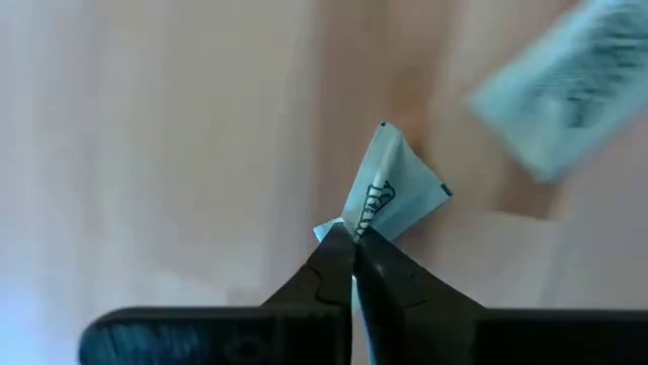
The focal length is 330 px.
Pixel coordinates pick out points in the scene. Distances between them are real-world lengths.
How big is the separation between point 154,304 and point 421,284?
0.354 feet

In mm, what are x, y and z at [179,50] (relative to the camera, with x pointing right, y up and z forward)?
(-47, 44, 105)

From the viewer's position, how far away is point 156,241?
12.0 cm

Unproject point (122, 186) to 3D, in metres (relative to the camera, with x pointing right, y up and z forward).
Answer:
(-0.073, 0.000, 0.117)

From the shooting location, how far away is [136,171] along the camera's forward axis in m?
0.115

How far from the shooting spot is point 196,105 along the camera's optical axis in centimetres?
10.8

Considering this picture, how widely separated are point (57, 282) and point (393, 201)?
0.135 metres

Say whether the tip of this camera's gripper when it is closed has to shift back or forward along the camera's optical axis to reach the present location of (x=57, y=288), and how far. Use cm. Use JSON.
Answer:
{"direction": "forward", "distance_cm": 2.0}

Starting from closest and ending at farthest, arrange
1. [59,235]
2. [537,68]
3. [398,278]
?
[398,278]
[537,68]
[59,235]

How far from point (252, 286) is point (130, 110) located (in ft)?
0.245

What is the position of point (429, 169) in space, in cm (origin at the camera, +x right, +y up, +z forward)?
(3.2, 0.5, 10.1)

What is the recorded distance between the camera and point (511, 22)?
0.303ft

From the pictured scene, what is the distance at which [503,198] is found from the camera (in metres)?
0.103

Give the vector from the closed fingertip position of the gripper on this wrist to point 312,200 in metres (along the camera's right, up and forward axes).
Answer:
(-0.015, 0.014, 0.000)

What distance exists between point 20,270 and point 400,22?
168 millimetres

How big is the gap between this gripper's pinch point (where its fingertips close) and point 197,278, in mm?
61

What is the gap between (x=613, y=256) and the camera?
0.335 ft

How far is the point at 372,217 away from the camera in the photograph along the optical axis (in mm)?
100

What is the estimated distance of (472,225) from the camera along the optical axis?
4.16 inches

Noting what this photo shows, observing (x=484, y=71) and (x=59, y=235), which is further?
(x=59, y=235)

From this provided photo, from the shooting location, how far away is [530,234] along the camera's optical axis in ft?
0.341

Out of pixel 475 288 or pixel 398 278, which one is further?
pixel 475 288

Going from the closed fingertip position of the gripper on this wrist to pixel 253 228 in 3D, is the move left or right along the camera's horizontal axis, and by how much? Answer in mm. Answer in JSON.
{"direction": "left", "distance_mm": 35}

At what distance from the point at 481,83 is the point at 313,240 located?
7.2 cm

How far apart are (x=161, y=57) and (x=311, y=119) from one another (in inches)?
2.09

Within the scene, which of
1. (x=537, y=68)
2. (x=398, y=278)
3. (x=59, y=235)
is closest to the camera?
(x=398, y=278)
